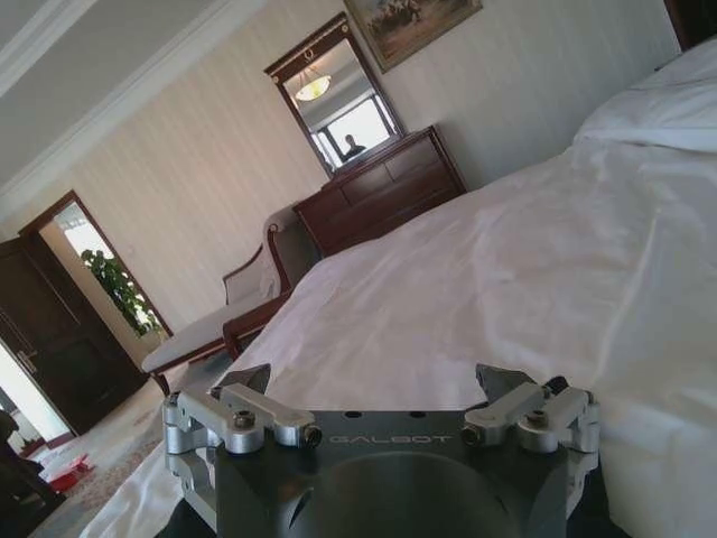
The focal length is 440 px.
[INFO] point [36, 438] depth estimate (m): 4.3
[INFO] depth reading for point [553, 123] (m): 3.1
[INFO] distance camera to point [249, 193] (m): 3.8
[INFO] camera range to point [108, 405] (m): 4.5
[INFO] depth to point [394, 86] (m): 3.3
